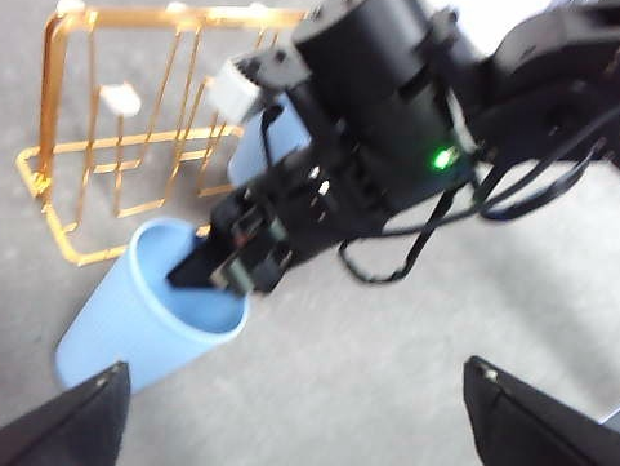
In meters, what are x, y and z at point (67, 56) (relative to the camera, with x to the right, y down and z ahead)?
(-0.255, -0.186, 0.624)

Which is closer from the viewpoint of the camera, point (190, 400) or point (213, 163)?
point (190, 400)

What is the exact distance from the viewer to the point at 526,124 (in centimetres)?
29.3

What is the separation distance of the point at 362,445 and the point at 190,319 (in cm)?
16.6

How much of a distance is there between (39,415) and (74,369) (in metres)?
0.302

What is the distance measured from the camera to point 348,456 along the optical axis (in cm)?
42.6

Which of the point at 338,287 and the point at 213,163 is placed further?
the point at 213,163

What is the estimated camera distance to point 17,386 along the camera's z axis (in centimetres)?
37.7

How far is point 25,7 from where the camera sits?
2.148 ft

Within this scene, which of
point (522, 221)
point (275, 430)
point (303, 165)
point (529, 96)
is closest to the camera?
point (529, 96)

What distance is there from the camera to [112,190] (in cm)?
52.0

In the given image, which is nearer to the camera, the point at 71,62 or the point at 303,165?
the point at 303,165

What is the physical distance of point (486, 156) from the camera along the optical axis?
1.013 feet

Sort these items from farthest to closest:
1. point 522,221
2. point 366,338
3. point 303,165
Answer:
point 522,221 → point 366,338 → point 303,165

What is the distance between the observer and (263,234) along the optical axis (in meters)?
0.348

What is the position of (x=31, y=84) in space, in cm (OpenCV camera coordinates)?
(-27.2, -14.5, 57.7)

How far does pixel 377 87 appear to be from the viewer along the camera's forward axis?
28.9 cm

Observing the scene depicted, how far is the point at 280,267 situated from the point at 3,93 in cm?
36.8

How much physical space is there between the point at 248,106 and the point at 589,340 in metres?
0.467

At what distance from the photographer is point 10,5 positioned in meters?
0.648

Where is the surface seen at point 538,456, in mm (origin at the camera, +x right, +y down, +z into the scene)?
(39, 38, 100)

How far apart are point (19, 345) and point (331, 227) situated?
9.15 inches

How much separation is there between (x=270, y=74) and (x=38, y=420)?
24.5 centimetres
